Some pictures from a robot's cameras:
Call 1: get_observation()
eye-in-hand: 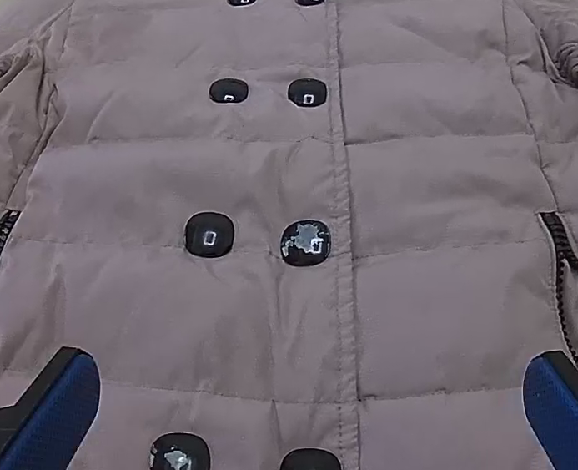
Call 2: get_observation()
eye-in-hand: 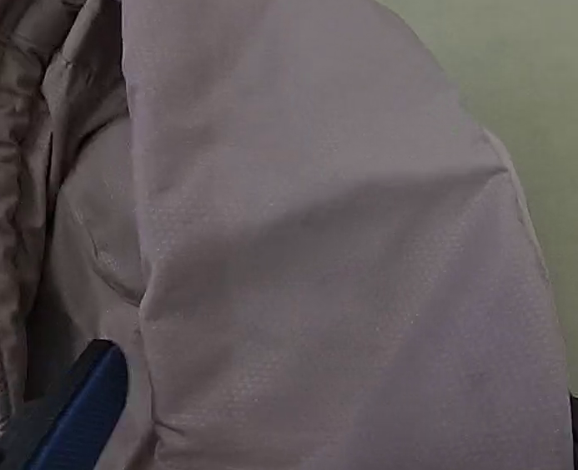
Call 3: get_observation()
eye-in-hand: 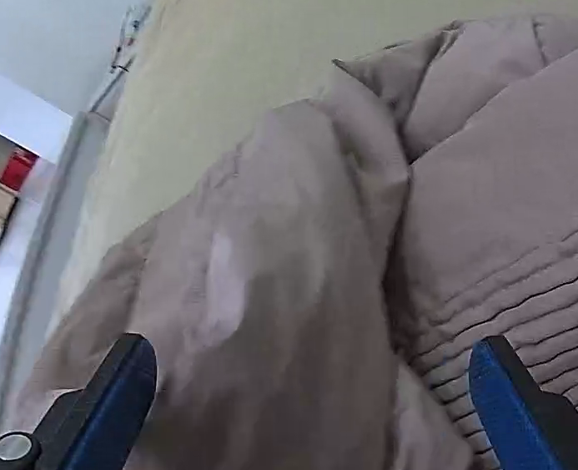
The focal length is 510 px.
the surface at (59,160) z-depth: 1853 millimetres
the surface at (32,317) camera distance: 1506 millimetres
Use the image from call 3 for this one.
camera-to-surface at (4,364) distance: 1366 millimetres
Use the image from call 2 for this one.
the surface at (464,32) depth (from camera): 248 millimetres
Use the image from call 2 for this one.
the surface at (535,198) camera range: 199 millimetres
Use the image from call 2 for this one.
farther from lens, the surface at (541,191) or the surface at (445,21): The surface at (445,21)
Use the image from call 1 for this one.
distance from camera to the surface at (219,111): 318 millimetres
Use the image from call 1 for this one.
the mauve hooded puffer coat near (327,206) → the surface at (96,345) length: 139 millimetres
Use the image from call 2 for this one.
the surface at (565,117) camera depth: 207 millimetres
